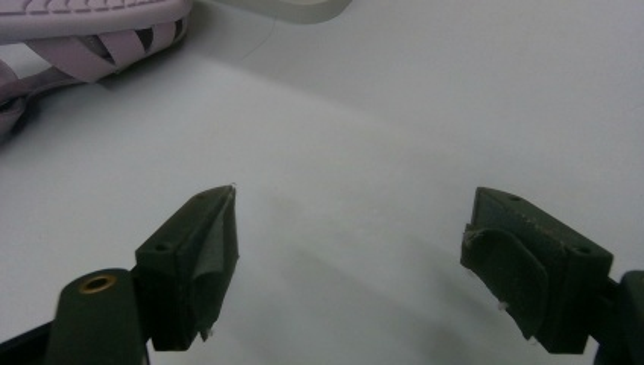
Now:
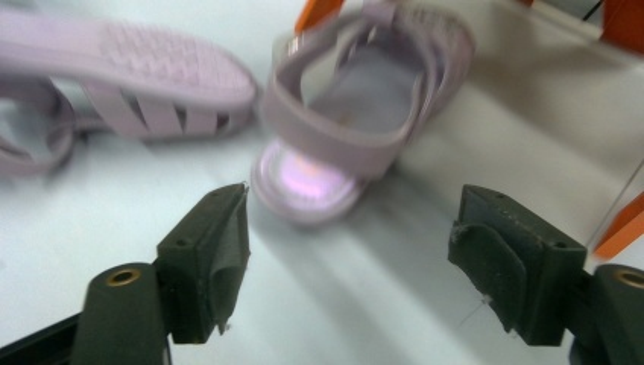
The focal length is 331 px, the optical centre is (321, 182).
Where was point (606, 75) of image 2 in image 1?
out of view
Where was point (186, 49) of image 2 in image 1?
out of view
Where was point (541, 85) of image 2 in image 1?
out of view
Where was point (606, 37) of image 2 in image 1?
out of view
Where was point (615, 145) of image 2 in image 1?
out of view
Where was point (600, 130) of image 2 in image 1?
out of view
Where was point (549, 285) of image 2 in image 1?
on the gripper
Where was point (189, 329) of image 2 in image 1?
on the gripper
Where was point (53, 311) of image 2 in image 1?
out of view
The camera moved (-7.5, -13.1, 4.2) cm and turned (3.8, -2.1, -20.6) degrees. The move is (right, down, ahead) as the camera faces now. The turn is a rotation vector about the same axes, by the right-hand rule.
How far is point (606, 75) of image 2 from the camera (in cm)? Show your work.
In image 1: out of view, so can't triangulate
Estimated depth: about 26.4 cm
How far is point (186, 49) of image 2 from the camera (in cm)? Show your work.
In image 1: out of view, so can't triangulate
Estimated depth: about 18.0 cm
